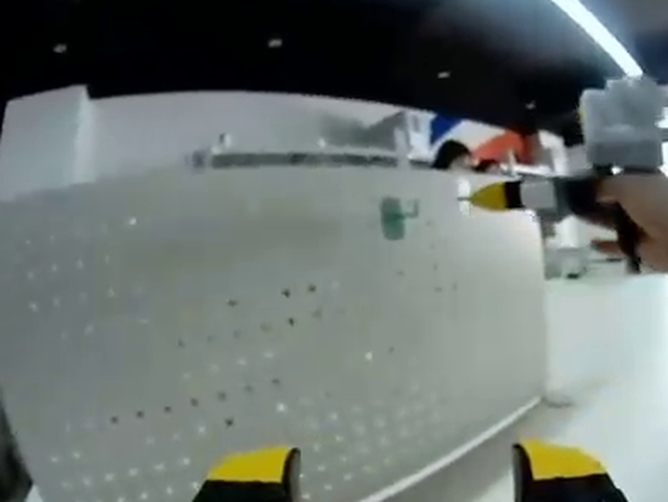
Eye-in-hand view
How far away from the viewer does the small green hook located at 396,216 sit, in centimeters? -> around 38.3 cm
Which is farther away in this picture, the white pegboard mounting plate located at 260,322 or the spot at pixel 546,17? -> the spot at pixel 546,17
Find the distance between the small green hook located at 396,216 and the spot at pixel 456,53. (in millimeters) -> around 3116 mm
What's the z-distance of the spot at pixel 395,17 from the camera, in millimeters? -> around 2314 mm
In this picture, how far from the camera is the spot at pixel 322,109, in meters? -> around 3.089 m
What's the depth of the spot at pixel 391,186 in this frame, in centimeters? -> around 38.4 cm
